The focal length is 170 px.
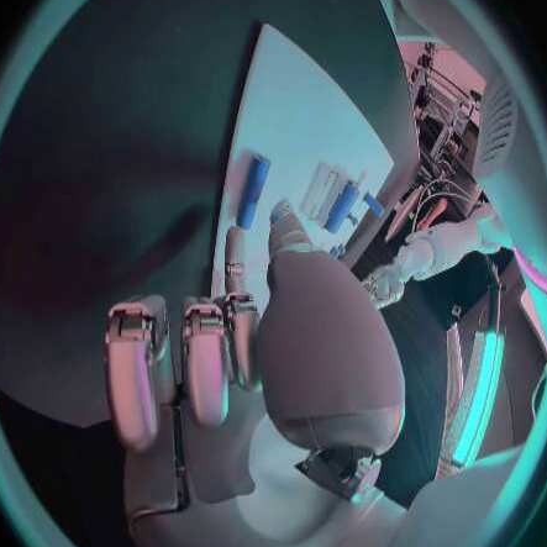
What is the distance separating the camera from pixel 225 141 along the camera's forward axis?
0.098 meters

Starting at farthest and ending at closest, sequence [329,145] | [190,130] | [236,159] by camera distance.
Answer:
[329,145] → [236,159] → [190,130]

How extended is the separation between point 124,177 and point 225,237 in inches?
3.73

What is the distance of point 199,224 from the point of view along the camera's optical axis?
0.417ft

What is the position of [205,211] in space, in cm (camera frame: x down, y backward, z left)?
(-4.0, -12.4, 5.4)

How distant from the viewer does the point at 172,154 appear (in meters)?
0.081

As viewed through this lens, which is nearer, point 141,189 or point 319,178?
point 141,189

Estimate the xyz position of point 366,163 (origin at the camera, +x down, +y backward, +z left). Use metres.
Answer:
(-0.140, -0.224, -0.148)

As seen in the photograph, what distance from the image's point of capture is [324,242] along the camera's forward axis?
31.1cm

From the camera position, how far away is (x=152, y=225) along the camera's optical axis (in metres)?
0.099

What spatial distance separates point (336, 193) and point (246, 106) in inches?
5.70

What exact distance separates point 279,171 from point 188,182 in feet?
0.261

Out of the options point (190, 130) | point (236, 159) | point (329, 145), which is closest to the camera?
point (190, 130)

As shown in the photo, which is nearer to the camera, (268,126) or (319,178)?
(268,126)

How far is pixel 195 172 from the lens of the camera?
9.8 cm

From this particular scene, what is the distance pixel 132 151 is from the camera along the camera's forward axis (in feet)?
0.206

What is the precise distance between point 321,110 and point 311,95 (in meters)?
0.019

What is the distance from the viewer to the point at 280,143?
4.82 inches

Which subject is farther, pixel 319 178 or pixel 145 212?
pixel 319 178

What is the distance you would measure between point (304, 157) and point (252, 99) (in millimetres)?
74

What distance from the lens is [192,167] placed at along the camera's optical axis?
9.4 centimetres

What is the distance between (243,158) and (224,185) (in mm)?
22

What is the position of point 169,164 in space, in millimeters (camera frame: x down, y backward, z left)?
(-55, -83, 63)
